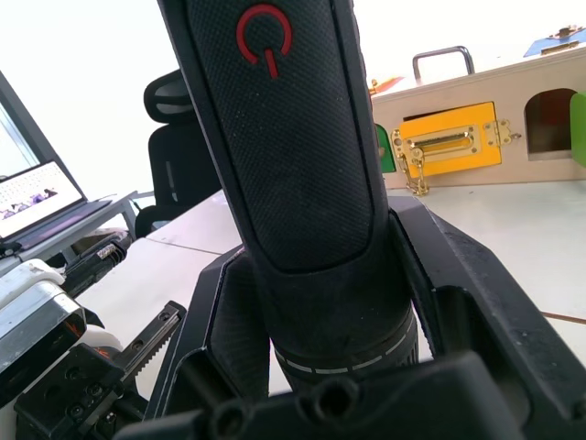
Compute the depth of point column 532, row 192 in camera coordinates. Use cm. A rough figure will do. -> 38 cm
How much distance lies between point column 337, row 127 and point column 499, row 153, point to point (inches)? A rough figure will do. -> 16 in
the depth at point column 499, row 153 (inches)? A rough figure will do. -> 15 in
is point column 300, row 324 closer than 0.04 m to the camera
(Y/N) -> N
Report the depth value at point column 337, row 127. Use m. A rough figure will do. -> 0.06 m
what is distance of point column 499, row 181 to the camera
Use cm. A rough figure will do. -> 40 cm
